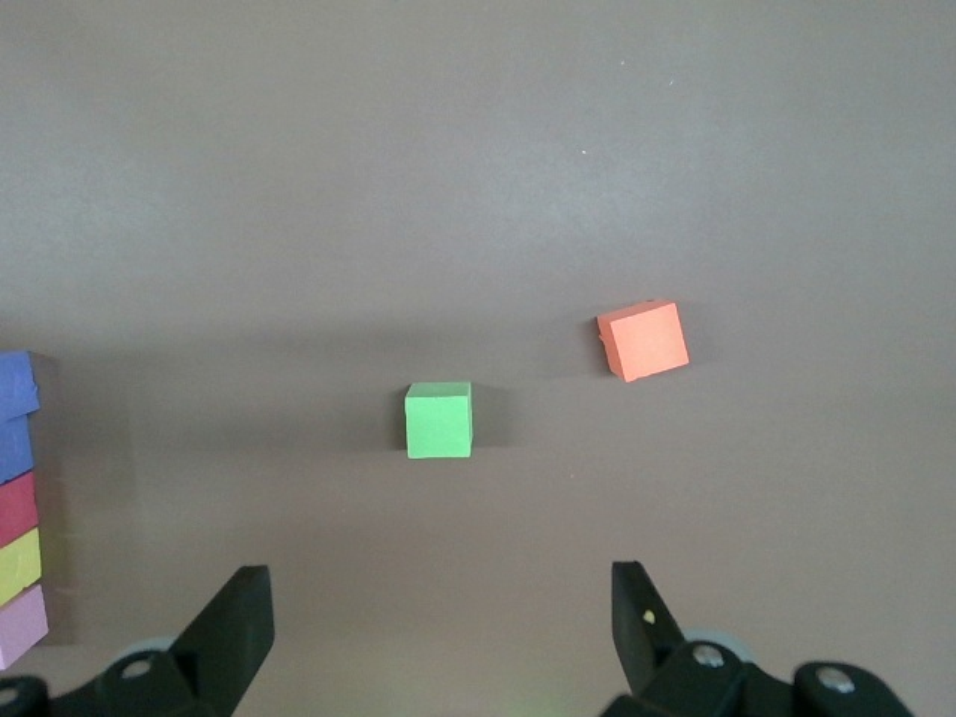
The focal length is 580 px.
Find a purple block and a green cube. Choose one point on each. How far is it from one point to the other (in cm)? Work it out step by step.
Purple block: pixel (18, 387), depth ≈ 57.9 cm
Green cube: pixel (436, 407), depth ≈ 53.8 cm
Gap across the image ≈ 42.8 cm
Depth gap = 57.9 - 53.8 = 4.1 cm
Total distance = √(gap across the image² + depth gap²) = √(42.8² + 4.1²) = 43.0 cm
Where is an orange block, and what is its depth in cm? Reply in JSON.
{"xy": [643, 335], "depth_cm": 52.3}
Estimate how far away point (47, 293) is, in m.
0.573
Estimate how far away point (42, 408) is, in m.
0.595
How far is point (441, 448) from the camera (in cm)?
54.5
